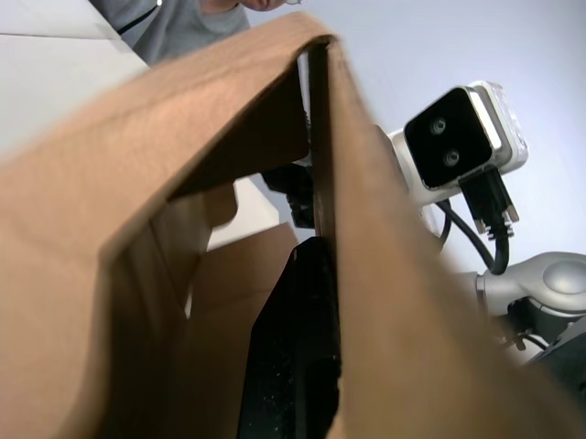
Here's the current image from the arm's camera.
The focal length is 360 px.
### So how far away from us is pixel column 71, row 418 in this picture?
5 centimetres.

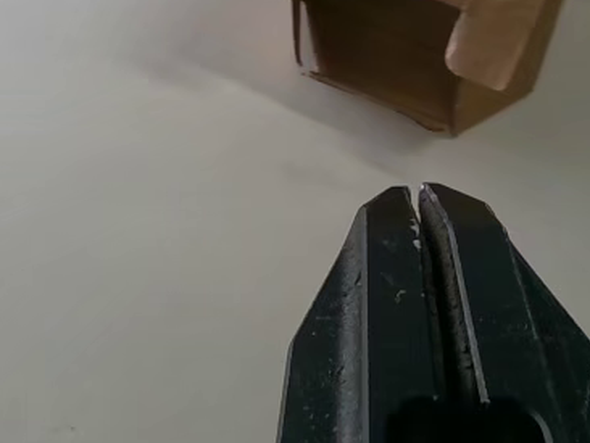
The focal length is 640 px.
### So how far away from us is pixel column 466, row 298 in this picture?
6 centimetres.

